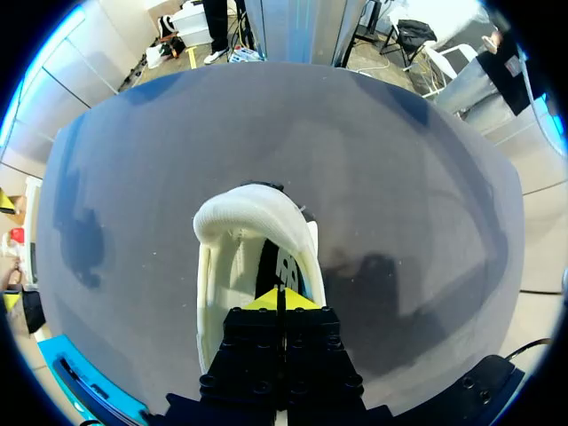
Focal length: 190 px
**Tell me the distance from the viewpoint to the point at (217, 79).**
21.4 centimeters.

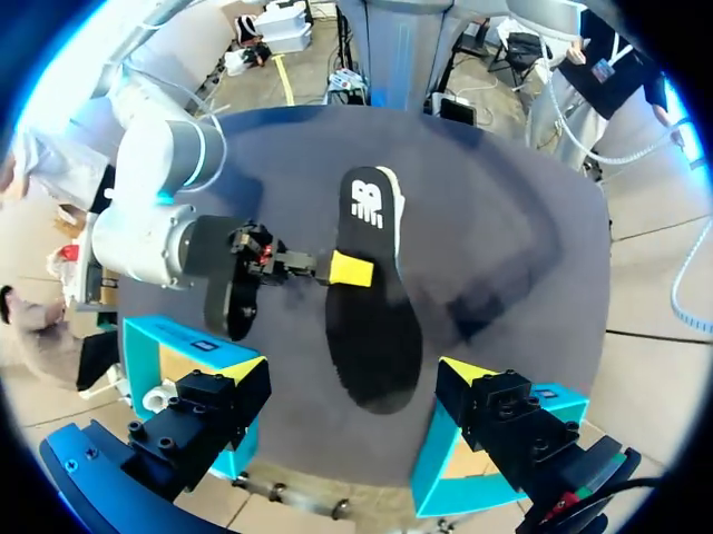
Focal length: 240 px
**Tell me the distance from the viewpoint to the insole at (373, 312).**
21.3 centimeters.

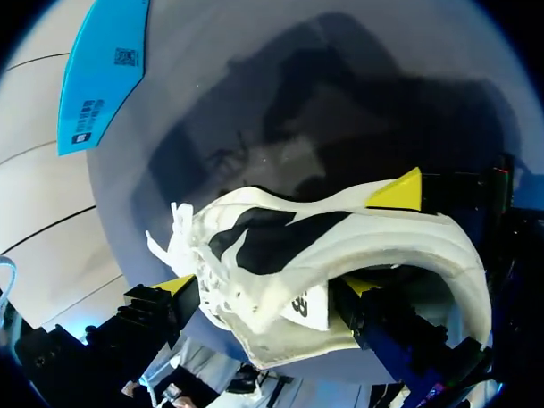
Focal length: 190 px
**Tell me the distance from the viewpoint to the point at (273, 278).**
8.3 centimeters.

